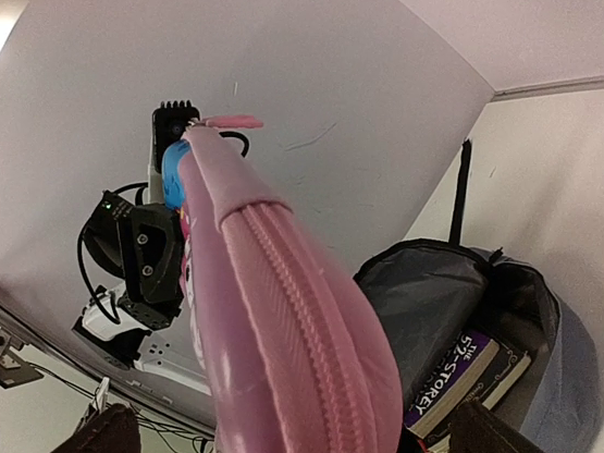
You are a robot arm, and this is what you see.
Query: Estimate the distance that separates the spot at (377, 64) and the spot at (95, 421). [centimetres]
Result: Approximately 78.5 cm.
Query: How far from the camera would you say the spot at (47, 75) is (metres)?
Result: Approximately 0.598 m.
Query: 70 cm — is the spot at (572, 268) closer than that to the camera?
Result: Yes.
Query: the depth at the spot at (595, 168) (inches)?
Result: Approximately 15.7 in.
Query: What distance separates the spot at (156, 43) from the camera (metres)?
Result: Approximately 0.634 m.
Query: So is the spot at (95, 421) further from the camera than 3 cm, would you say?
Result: Yes.
